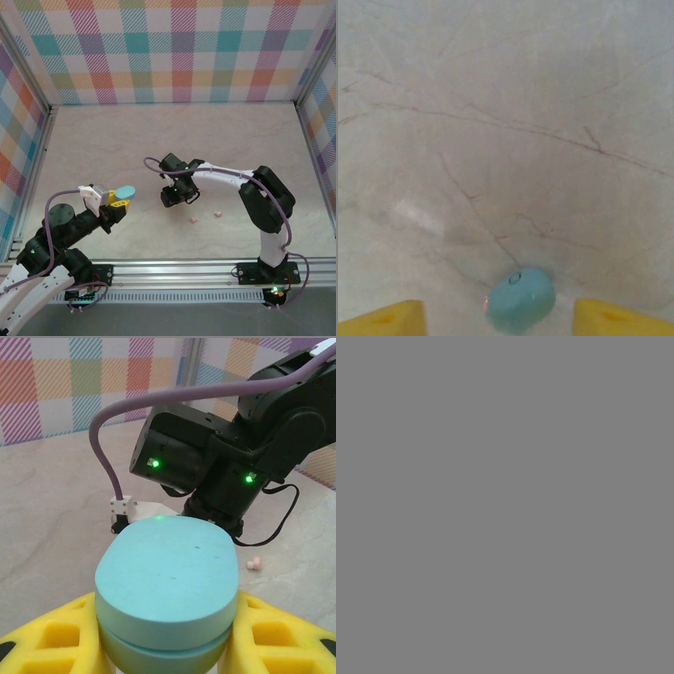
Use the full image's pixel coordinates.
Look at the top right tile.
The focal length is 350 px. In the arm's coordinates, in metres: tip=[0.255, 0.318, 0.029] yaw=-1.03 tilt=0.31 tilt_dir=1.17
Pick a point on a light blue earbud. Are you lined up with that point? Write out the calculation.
Light blue earbud: pixel (521, 299)
Spot straight below the gripper: (503, 303)
Gap right in the image ≈ 0.005 m
Gap up in the image ≈ 0.001 m
Image right, in the arm's axes = (cos(yaw), sin(yaw)) = (cos(-1.03), sin(-1.03)) = (0.515, -0.857)
Image up, in the arm's axes = (-sin(yaw), cos(yaw)) = (0.857, 0.515)
Move = gap right · image right + gap up · image up = 0.005 · (0.515, -0.857) + 0.001 · (0.857, 0.515) = (0.003, -0.004) m
Goal = tip + move = (0.255, 0.318) + (0.003, -0.004) = (0.258, 0.314) m
Length of the move = √(0.003² + (-0.004)²) = 0.005 m
Lined up (within 0.02 m)? 0.005 < 0.02, so yes
